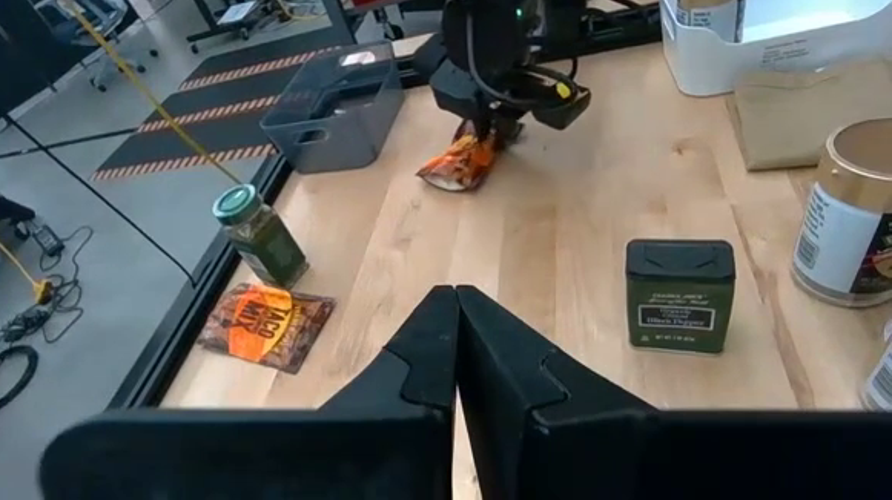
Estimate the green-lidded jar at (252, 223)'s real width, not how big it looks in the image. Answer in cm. I'd say 5 centimeters.
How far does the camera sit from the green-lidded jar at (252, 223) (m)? Roughly 0.46 meters.
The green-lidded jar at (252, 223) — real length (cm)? Approximately 11 centimeters.
